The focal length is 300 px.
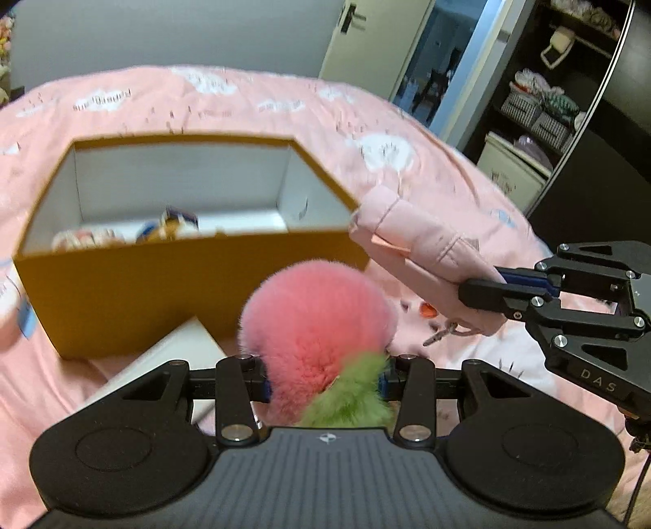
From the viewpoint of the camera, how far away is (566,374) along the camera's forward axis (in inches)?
4.17

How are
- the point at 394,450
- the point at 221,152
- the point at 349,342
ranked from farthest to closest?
the point at 221,152, the point at 349,342, the point at 394,450

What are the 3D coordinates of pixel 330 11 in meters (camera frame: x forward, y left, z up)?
(1.612, -0.020, 1.916)

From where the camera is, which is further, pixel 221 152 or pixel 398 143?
pixel 398 143

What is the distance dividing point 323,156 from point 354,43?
82.03 inches

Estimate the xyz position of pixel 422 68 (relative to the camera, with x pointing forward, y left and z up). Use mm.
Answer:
(3917, -1520, 3285)

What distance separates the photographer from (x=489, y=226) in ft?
1.31

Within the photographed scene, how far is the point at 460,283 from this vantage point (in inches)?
6.47

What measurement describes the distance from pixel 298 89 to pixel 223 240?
3.536ft

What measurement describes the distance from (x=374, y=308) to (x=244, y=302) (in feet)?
0.50

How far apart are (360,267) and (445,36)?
5361 mm

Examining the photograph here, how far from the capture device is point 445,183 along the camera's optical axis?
62.5 cm

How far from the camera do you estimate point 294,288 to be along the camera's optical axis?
120mm

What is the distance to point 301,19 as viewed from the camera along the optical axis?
5.248 ft

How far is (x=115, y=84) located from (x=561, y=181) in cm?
223.1

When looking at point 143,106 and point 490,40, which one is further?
point 490,40

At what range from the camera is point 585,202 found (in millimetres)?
1322

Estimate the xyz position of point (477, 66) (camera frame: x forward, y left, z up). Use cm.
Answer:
(164.4, -109.1, 150.8)

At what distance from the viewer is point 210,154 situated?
342mm

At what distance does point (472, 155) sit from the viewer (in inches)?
81.50

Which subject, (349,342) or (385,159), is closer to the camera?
(349,342)

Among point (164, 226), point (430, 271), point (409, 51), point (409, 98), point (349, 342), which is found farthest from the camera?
point (409, 98)

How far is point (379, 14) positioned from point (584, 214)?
6.767ft
